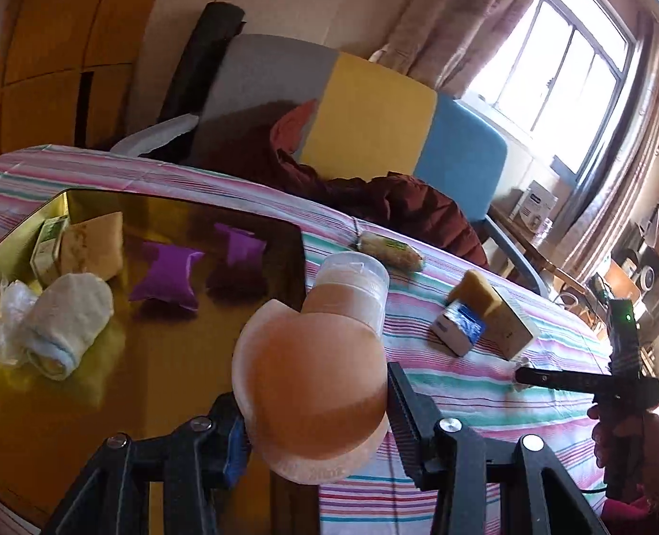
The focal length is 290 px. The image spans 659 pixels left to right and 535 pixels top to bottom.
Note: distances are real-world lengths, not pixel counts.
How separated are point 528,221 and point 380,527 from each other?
143.3cm

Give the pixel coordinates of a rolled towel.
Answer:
[68,324]

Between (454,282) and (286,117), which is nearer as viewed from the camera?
(454,282)

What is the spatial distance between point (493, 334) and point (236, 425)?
380mm

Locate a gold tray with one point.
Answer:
(21, 428)

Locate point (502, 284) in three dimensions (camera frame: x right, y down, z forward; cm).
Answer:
(36.3, 2.9, 53.8)

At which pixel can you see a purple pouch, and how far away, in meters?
(164, 276), 0.193 meters

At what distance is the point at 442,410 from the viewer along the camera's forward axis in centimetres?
21.9

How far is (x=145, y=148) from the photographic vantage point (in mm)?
553

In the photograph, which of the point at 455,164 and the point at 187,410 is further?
the point at 455,164

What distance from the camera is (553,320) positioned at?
0.533 m

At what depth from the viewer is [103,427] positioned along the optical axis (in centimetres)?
11.9

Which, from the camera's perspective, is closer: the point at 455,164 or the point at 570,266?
the point at 455,164

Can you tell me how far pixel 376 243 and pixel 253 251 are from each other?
0.188m

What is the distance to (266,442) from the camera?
0.081 meters

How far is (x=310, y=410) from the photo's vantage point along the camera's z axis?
0.277ft

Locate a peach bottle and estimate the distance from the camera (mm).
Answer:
[313,377], 89 mm

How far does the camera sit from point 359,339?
9.9 cm

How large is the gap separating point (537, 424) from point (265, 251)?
0.372 metres

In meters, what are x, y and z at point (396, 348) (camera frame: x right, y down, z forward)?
(0.064, 0.077, 0.269)

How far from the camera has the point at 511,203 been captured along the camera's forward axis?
1343 millimetres

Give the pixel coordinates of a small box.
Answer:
(46,248)
